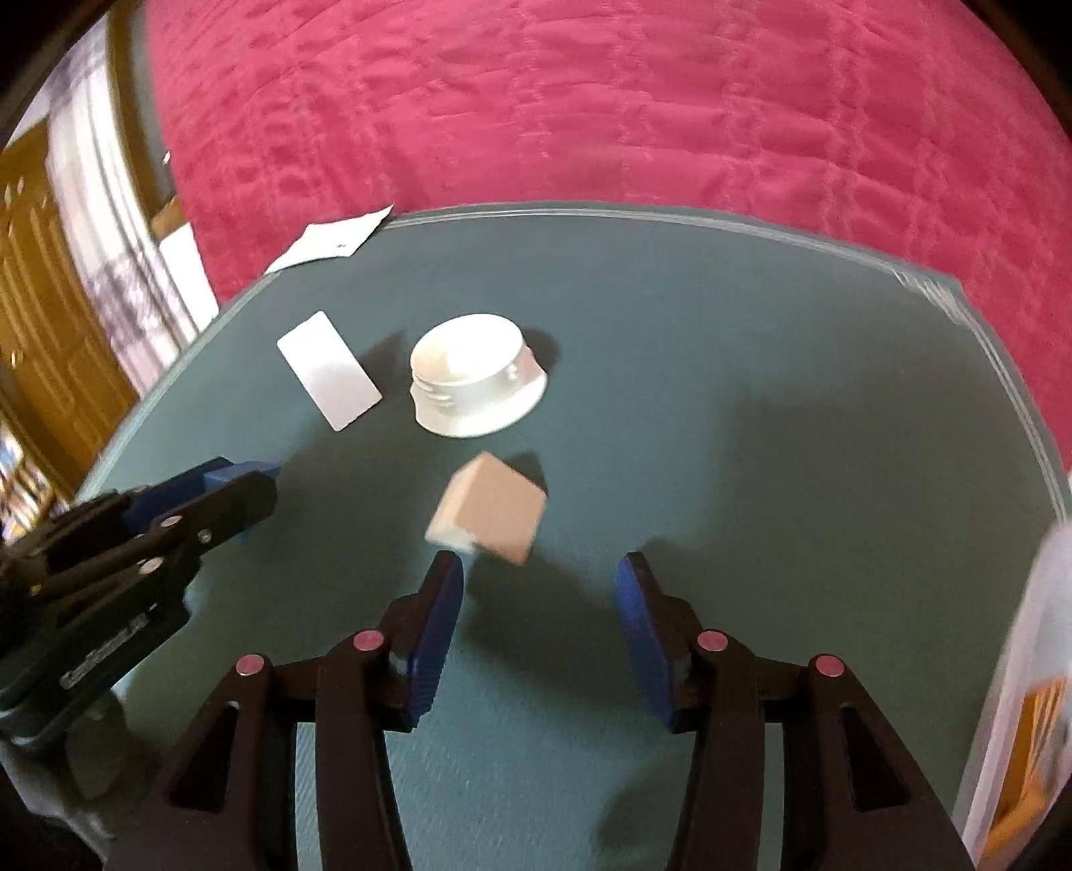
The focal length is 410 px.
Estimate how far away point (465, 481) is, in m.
0.134
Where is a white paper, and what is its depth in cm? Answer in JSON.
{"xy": [314, 349], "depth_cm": 18.3}
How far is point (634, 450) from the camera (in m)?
0.160
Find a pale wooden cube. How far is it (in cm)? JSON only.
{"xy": [489, 509], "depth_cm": 13.3}
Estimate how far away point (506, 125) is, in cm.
31.2
